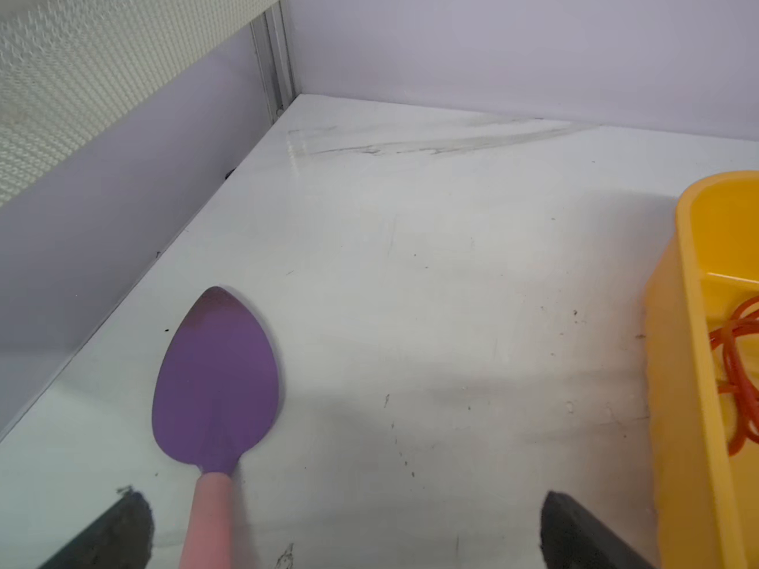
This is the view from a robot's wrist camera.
fingertips to the purple spatula at pixel (216, 387) under 33 centimetres? Answer in JSON.
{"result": true}
